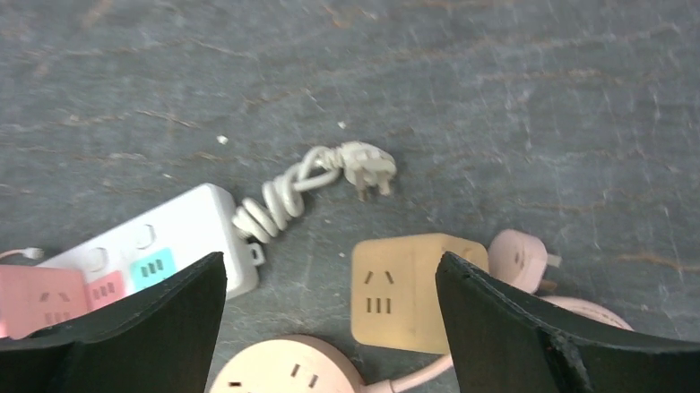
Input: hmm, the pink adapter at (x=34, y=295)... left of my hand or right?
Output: left
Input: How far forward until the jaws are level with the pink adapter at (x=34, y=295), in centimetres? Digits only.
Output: 2.9
